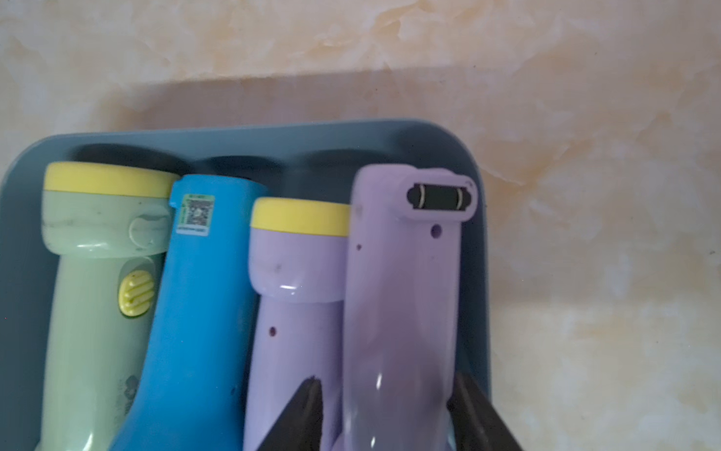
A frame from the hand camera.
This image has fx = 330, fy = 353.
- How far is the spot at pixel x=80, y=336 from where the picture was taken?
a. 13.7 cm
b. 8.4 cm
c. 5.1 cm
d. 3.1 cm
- a
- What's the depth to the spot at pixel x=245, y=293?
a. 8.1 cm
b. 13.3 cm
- b
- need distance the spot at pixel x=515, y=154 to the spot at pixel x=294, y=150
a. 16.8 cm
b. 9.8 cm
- b
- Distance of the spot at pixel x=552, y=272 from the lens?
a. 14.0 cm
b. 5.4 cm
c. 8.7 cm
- a
